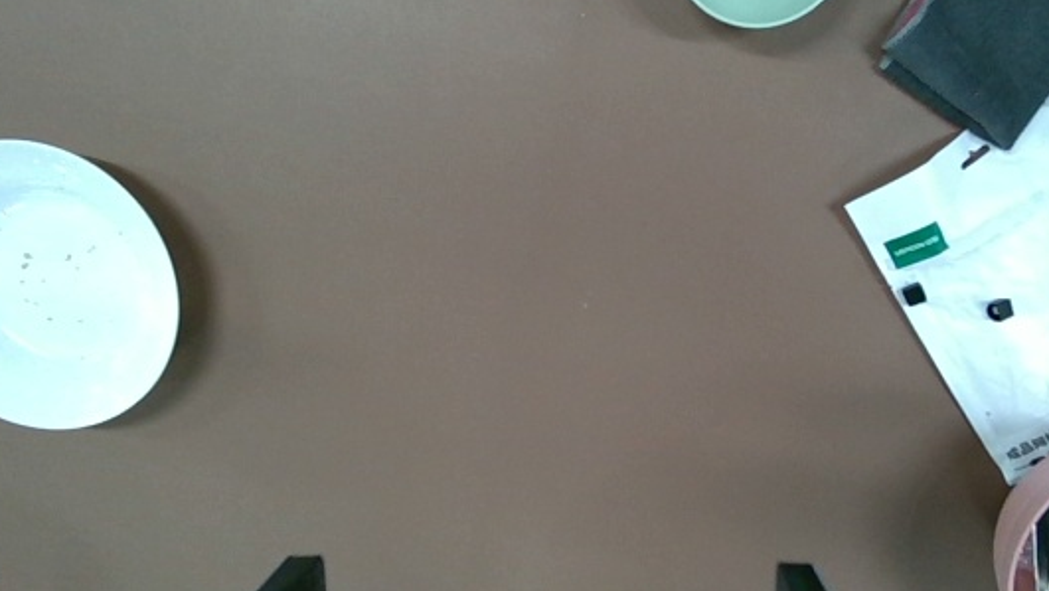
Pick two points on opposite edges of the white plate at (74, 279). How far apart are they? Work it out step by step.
Actual size ≈ 21.0 cm
Edge pixels: (75, 157), (75, 427)
Size in pixels = 427 - 157 = 270 px
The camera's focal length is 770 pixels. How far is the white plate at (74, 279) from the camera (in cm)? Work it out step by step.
Depth = focal length × actual size / size in pixels = 770 × 21.0 / 270 = 59.9 cm
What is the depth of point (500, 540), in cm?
63.4
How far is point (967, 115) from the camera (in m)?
0.54
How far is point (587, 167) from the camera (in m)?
0.57
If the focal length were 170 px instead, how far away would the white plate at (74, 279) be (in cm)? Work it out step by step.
Depth = focal length × actual size / size in pixels = 170 × 21.0 / 270 = 13.2 cm
